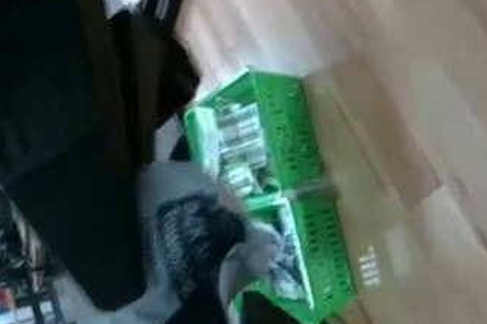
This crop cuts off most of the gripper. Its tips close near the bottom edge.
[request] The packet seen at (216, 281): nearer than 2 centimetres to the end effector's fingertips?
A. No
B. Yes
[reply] B
